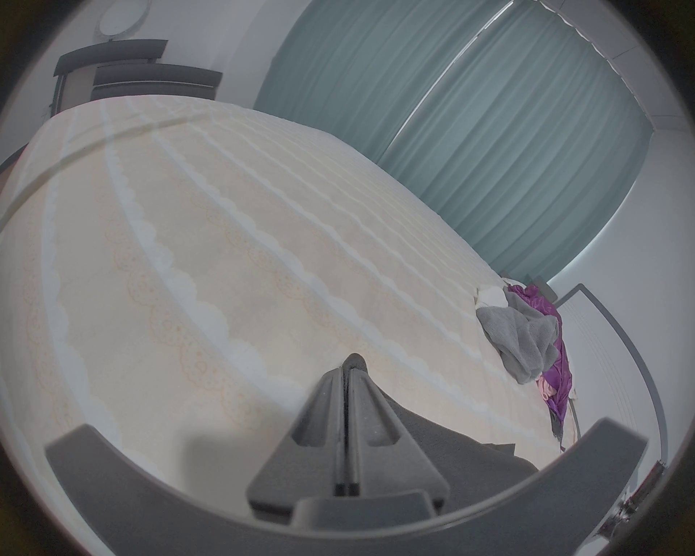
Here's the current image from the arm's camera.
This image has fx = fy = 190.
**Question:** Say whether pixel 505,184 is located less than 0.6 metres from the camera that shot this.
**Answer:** No.

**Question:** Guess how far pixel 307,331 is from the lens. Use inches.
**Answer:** 4.5 inches.

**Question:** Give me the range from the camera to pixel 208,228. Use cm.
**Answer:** 12.1 centimetres.

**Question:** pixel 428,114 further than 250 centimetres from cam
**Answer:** No.

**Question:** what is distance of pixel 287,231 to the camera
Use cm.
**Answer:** 16.8 centimetres.

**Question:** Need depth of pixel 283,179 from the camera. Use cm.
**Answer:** 23.8 centimetres.

